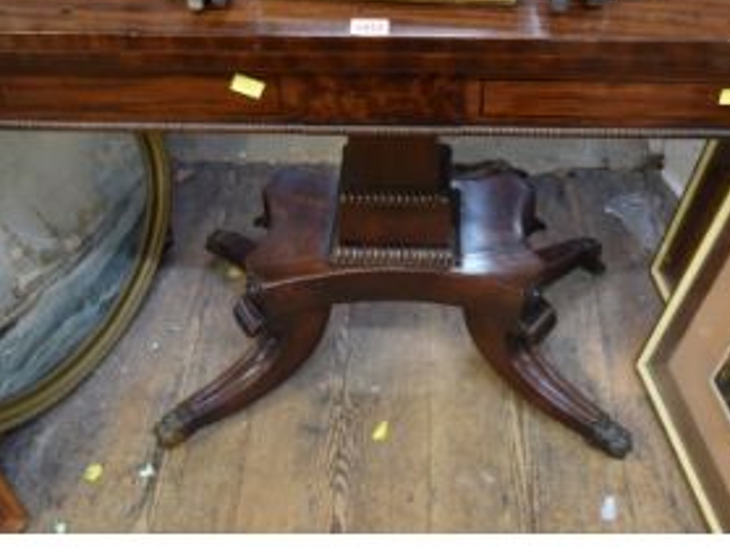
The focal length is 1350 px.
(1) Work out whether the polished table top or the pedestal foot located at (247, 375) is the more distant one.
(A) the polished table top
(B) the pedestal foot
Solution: B
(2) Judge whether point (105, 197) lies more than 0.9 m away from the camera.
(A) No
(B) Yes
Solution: B
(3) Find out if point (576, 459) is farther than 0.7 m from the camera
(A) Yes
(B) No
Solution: A
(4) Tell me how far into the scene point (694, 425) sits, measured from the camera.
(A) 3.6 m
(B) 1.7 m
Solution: B
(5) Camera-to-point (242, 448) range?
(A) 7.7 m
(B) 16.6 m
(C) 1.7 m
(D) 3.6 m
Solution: C
